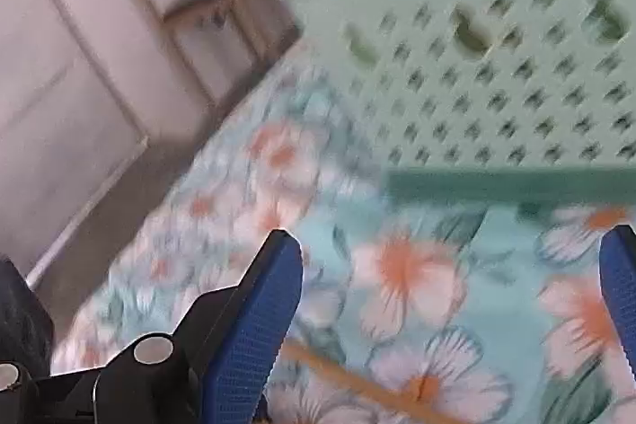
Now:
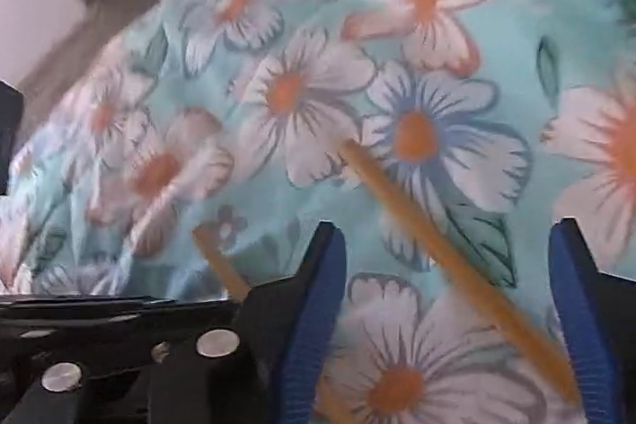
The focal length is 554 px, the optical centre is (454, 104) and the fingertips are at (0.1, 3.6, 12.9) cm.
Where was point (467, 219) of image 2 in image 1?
[315, 335]
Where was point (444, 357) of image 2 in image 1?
[318, 407]
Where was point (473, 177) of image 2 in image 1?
[314, 313]
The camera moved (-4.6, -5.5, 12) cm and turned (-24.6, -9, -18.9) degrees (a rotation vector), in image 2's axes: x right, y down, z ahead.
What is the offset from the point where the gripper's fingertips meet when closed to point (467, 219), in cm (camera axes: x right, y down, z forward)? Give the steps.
Same point in image 1: (315, 335)
Lens distortion: too large to triangulate
Estimated depth: about 16.2 cm
Right of the camera = (x - centre x) * depth / focal length = (467 - 454) * 16.2 / 554 = 0.4 cm
Down from the camera = (y - centre y) * depth / focal length = (219 - 104) * 16.2 / 554 = 3.4 cm
Offset = (right, down, depth) - fingertips = (0.4, 3.4, 16.2) - (0.1, 3.6, 12.9) = (0.3, -0.2, 3.3) cm
Between the fingers? no
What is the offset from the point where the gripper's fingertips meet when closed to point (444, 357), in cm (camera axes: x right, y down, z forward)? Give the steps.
Same point in image 1: (318, 407)
Lens distortion: too large to triangulate
Estimated depth: about 14.0 cm
Right of the camera: about -0.3 cm
Down from the camera: about 6.9 cm
Offset = (right, down, depth) - fingertips = (-0.3, 6.9, 14.0) - (0.1, 3.6, 12.9) = (-0.4, 3.3, 1.1) cm
Between the fingers? no
